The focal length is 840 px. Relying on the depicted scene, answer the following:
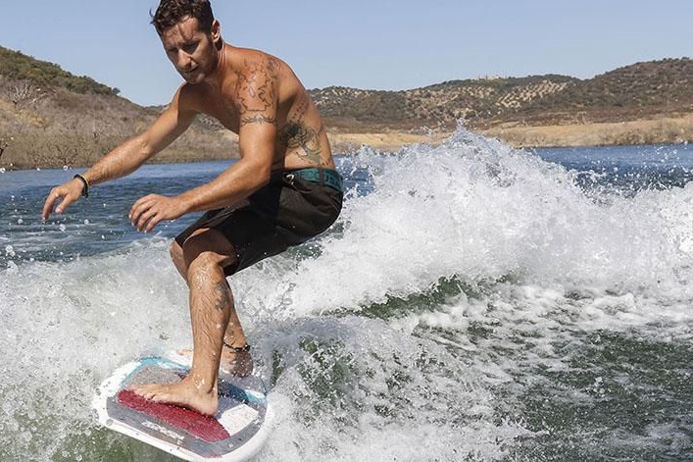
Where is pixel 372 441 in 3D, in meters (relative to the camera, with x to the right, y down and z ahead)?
(0.14, 1.12, 4.45)

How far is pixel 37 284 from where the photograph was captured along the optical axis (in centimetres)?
600

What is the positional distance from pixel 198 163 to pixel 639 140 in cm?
2784

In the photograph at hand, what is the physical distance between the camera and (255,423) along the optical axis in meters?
4.03

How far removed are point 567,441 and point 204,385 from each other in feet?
6.69

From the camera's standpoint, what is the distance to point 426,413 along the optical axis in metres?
4.96

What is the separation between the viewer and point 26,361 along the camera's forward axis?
170 inches

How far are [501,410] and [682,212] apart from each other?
25.5ft

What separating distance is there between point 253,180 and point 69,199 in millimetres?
949

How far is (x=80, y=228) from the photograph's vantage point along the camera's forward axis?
481 inches

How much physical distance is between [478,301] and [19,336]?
15.4ft

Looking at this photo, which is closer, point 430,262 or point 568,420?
point 568,420

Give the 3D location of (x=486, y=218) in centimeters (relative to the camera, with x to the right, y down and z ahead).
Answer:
(159, -14, 972)

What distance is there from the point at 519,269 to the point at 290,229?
523 centimetres

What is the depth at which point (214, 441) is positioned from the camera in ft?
12.2

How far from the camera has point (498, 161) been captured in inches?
424

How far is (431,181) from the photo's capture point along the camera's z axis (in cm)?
1024

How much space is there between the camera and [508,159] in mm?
10788

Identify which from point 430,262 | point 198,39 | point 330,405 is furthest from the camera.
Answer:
point 430,262

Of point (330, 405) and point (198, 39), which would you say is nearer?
point (198, 39)

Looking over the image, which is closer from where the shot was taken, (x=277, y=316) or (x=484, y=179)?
(x=277, y=316)

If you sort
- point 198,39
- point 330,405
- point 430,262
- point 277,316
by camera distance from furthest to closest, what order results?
point 430,262
point 277,316
point 330,405
point 198,39

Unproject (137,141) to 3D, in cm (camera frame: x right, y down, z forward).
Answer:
(-111, -48, 443)
